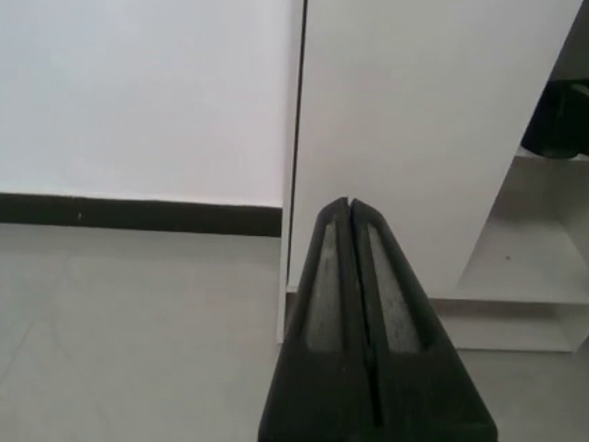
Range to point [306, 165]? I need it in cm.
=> 54 cm
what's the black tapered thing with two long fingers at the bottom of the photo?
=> the robot's gripper
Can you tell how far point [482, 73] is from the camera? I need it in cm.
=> 47 cm
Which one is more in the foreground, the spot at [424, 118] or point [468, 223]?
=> the spot at [424, 118]
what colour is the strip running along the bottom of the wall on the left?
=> black
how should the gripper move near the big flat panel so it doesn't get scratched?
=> approach it slowly and avoid dragging the fingertips across its surface.
